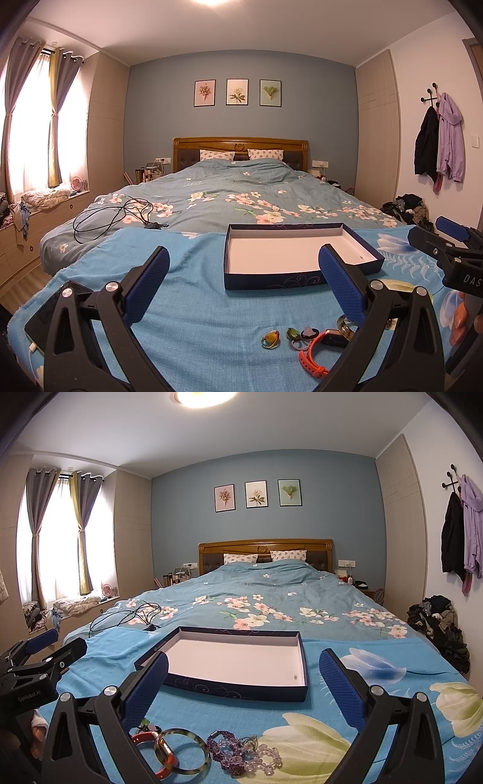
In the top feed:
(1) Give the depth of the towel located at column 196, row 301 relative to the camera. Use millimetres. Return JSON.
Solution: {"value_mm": 225}
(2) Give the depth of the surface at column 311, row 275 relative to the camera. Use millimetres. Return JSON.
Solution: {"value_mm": 255}
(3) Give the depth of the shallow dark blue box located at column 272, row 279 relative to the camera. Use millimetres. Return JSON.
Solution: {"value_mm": 254}
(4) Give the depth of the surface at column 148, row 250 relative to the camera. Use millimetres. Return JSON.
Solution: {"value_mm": 337}
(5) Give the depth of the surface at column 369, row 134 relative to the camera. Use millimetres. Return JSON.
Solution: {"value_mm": 2056}
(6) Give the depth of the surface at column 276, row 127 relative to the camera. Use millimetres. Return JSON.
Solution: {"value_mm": 2361}
